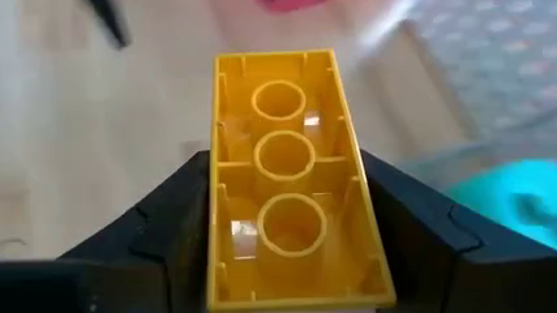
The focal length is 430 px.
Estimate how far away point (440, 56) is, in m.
0.367
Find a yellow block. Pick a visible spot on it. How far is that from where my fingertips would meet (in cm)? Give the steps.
Where the fingertips would meet: at (289, 176), depth ~ 10.9 cm
Yellow block: at (295, 260), depth ~ 7.9 cm
Ahead = object depth - fingertip depth = 7.9 - 10.9 = -3.0 cm
Right of the fingertips ~ -0.2 cm
Down from the fingertips ~ 1.0 cm
Distance = sqrt(ahead**2 + right**2 + down**2) = sqrt((-3.0)**2 + (-0.2)**2 + 1.0**2) = 3.2 cm
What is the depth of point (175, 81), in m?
0.290
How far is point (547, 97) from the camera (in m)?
0.289
